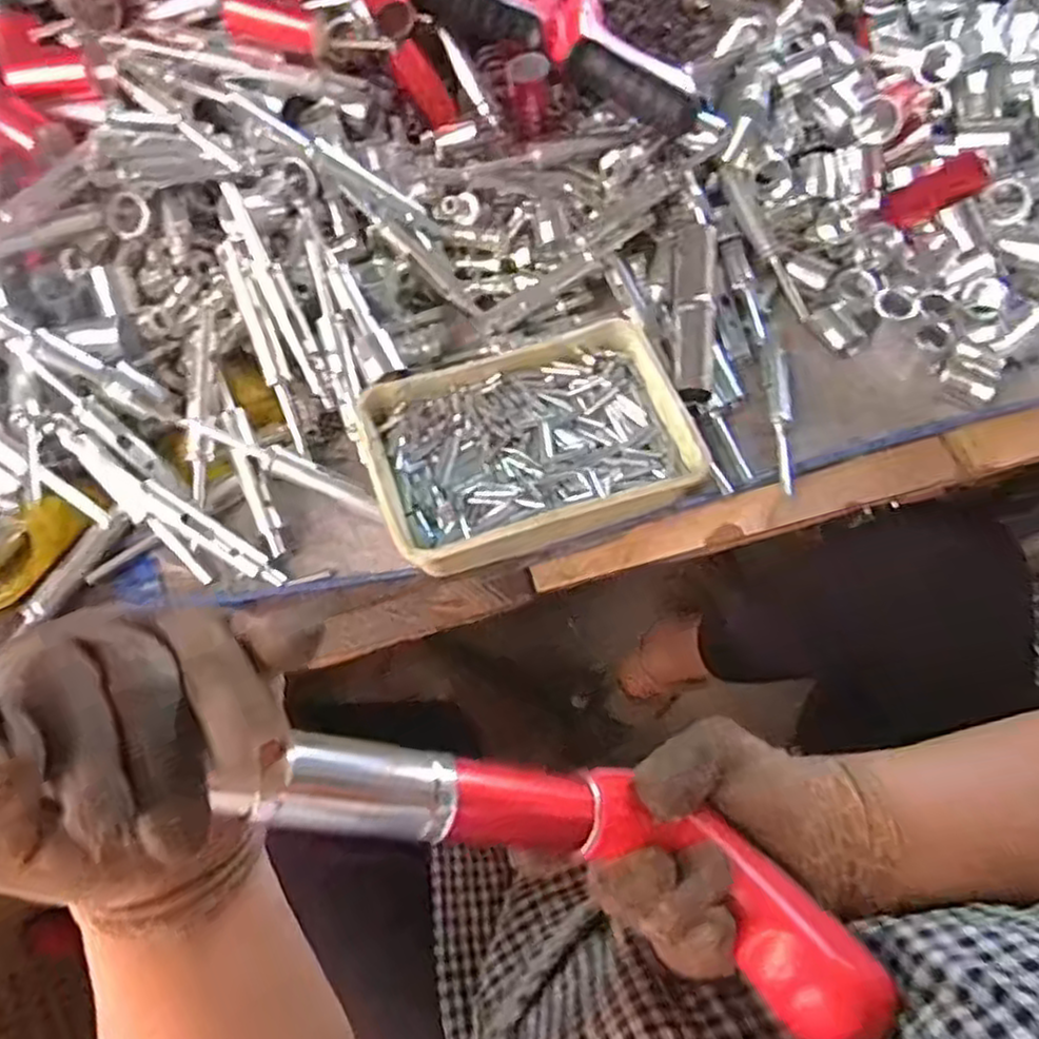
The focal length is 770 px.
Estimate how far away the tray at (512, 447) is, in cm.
50.3
